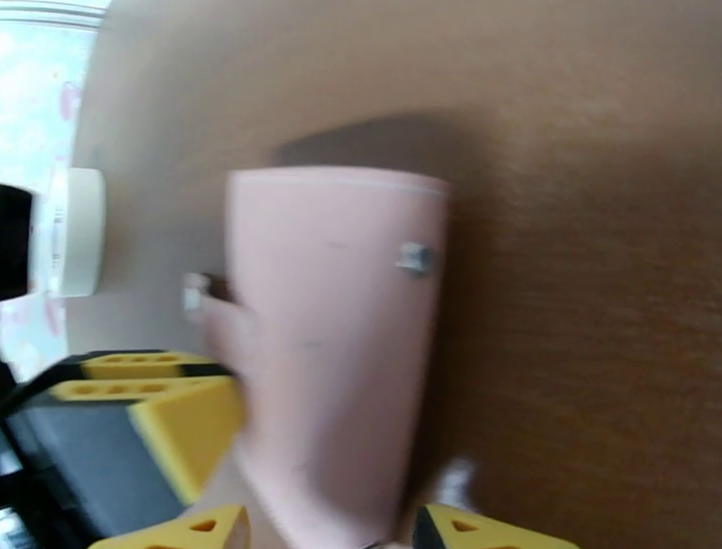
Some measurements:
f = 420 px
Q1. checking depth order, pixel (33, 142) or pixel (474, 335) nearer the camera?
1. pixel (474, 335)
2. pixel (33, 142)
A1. 1

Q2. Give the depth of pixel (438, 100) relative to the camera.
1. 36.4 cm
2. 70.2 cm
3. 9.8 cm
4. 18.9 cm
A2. 3

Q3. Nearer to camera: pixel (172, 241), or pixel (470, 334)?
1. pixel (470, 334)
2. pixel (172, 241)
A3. 1

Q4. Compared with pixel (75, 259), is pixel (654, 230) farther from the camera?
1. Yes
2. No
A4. 2

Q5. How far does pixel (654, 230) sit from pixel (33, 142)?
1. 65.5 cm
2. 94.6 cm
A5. 1

